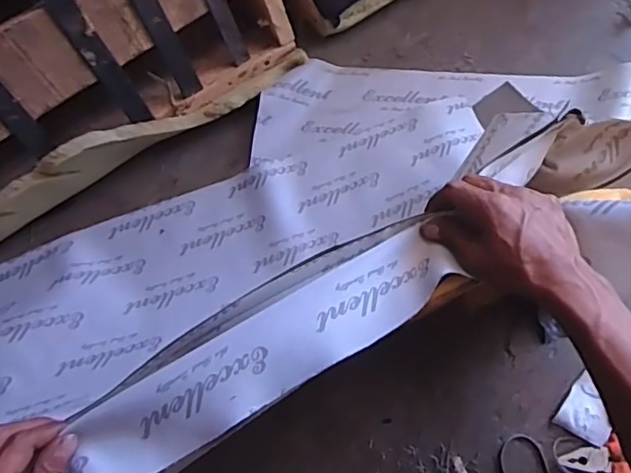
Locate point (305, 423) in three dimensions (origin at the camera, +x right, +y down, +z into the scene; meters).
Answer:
(-0.009, 0.207, 0.626)

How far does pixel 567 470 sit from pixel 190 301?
18.45 inches

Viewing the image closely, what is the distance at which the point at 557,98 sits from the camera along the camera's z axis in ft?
2.45

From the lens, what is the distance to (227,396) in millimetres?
444

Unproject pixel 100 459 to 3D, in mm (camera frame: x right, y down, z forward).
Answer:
(-163, 171, 441)

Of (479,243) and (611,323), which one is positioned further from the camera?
(479,243)

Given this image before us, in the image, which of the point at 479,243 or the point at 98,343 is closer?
the point at 479,243

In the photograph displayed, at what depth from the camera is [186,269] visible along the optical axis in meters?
0.71

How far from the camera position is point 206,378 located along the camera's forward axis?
44.8cm

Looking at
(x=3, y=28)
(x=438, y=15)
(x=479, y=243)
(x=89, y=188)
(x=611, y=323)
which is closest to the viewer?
(x=611, y=323)

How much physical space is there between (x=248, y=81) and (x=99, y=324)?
1.189 ft

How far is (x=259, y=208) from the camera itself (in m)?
0.73

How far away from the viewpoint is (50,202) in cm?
71.3

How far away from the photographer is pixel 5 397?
621 millimetres

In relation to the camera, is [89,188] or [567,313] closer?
[567,313]

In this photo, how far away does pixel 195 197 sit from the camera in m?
0.74

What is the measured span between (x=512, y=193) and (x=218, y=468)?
42.2 cm

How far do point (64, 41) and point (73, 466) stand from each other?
1.454 ft

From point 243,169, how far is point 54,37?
26.0 cm

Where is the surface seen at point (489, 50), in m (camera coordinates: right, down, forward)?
(0.251, -0.267, 0.789)

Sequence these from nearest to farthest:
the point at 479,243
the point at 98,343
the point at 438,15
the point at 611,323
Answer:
1. the point at 611,323
2. the point at 479,243
3. the point at 98,343
4. the point at 438,15

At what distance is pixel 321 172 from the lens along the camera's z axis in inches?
29.23

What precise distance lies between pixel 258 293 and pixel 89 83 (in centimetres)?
36.0
